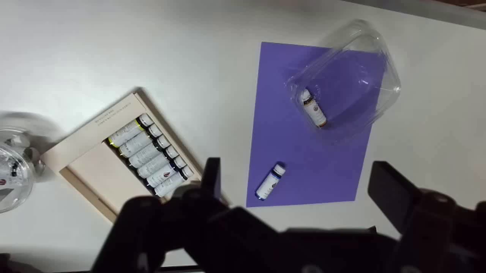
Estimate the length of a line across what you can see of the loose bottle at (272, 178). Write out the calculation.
Real span ≈ 8.8 cm
Opposite edges: (258, 199), (283, 164)
Span in the image = √((283 - 258)² + (199 - 164)²) = 43 px
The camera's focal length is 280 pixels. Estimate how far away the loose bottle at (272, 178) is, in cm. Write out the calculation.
Depth = focal length × real span / span in the image = 280 × 8.8 / 43 = 57.3 cm
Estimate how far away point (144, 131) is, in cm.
46.5
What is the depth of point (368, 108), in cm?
57.5
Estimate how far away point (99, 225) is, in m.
0.522
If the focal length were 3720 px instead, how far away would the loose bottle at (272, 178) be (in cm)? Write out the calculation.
Depth = focal length × real span / span in the image = 3720 × 8.8 / 43 = 761.3 cm
